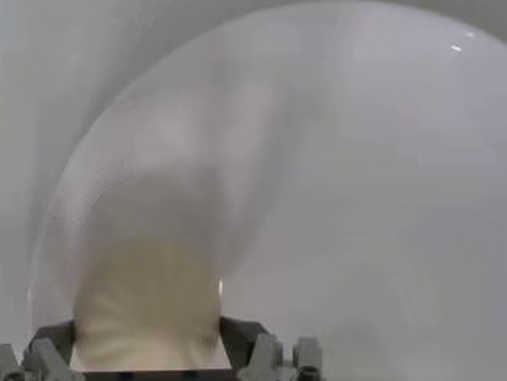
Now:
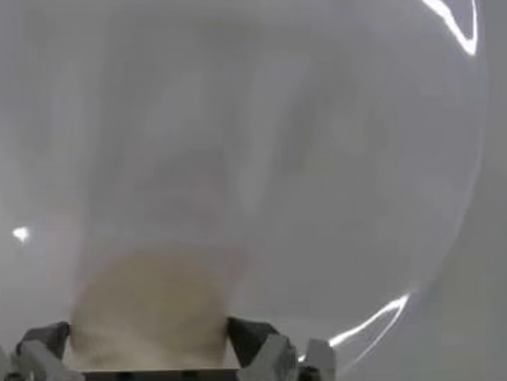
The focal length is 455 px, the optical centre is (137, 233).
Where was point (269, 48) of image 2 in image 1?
[409, 233]
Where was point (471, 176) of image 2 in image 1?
out of view
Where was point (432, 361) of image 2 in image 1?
out of view
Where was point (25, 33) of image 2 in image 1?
[190, 241]
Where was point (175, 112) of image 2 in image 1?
[326, 295]
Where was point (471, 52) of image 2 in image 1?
out of view
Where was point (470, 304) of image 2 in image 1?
out of view
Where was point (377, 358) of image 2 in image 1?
out of view
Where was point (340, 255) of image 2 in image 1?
out of view
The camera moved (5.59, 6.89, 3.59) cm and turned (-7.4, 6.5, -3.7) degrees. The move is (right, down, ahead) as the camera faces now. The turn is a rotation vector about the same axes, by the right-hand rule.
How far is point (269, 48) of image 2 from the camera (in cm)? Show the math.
Same point in image 1: (409, 233)
Lens distortion: small
Without the rotation = (409, 233) rotated by (7.4, -6.5, 3.7) degrees = (346, 191)
Shift in y = 191 − 48 = 143 px
Pixels from centre = 191 − 233 = -42 px
Depth = (focal length × move down − pixels from centre × move ahead) / shift = (455 × 6.89 − (-42) × 3.59) / 143 = (3134.95 − (-150.78)) / 143 = 3285.73 / 143 = 23.0 cm
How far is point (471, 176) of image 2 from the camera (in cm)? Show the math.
Same point in image 1: out of view, so can't triangulate
Depth ≈ 23.4 cm
